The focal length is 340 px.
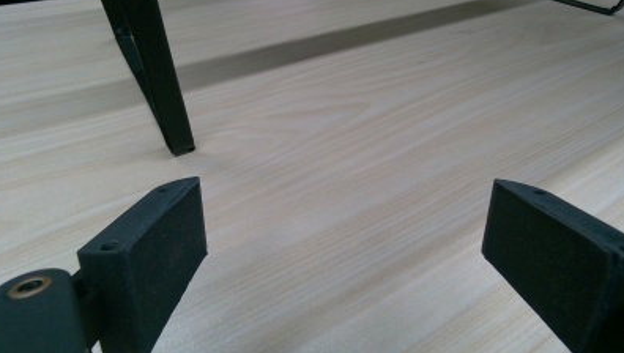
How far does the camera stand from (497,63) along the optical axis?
36.5 centimetres

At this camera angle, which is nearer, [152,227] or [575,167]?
[152,227]

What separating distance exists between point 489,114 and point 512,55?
0.458ft

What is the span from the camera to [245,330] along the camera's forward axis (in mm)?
159

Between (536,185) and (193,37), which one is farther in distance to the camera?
(193,37)

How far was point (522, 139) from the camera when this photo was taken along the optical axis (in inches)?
10.51

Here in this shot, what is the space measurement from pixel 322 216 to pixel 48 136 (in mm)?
227

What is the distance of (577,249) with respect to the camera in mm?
71

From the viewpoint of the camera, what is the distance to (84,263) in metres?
0.064

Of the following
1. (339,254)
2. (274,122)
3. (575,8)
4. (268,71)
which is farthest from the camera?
(575,8)

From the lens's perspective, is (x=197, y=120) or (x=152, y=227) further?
(x=197, y=120)

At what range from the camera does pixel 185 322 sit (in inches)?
6.34

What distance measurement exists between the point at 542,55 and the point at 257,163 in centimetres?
35.0

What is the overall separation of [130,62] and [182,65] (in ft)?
0.173

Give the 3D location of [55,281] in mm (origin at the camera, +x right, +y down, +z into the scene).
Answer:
(-46, 19, 61)

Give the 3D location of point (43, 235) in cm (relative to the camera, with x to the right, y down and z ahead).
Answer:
(-15.5, 3.4, 19.6)

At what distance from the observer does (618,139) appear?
26.7cm

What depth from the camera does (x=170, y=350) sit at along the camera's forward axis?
0.151m

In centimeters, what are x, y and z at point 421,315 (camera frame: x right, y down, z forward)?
(5.3, 6.7, 16.4)

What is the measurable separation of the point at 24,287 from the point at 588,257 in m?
0.107

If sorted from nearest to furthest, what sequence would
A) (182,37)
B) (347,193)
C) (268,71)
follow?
(347,193) → (268,71) → (182,37)

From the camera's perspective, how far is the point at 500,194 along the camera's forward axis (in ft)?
0.309

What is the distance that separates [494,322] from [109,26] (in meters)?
0.517
